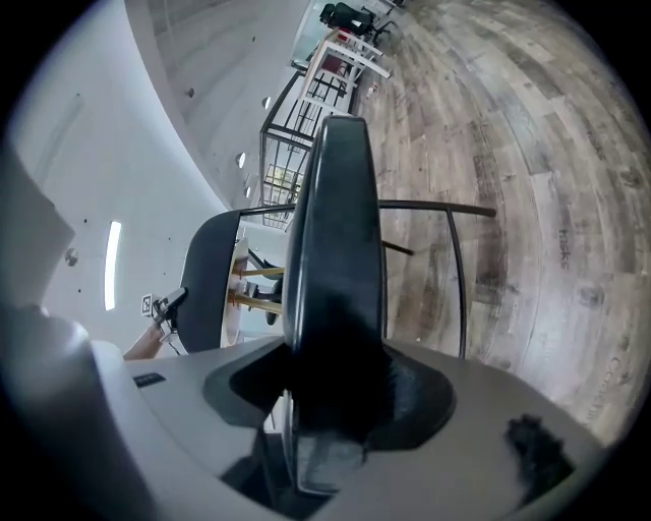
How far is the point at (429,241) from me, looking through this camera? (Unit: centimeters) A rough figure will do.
About 55 centimeters.
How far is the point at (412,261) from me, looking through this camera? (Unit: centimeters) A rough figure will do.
About 62 centimeters.
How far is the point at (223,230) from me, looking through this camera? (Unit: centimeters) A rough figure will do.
About 39 centimeters.
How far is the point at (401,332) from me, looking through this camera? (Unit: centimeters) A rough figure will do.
About 60 centimeters.
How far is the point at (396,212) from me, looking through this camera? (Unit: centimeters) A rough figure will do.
About 75 centimeters.
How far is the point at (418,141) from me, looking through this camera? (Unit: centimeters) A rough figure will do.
About 62 centimeters.
